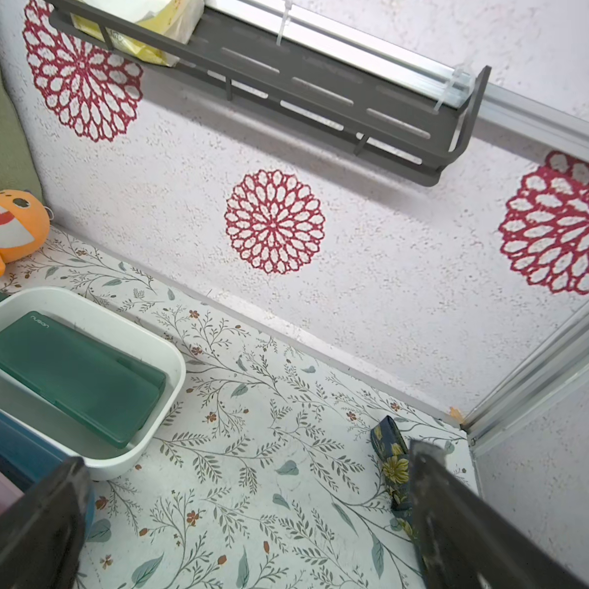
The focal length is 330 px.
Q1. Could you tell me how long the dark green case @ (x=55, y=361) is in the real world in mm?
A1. My estimate is 205 millimetres.

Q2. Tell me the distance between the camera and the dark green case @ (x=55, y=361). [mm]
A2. 396 millimetres, roughly.

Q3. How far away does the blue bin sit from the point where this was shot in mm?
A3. Roughly 334 millimetres.

